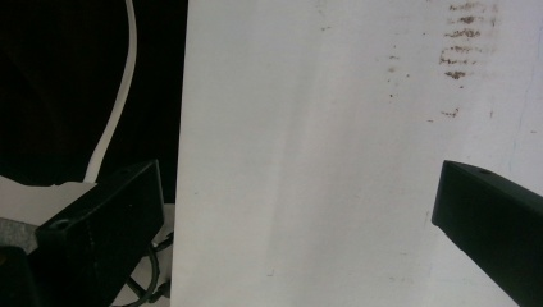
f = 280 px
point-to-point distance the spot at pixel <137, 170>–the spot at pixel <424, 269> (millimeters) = 280
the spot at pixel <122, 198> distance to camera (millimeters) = 71
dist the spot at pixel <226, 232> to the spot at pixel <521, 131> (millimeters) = 281
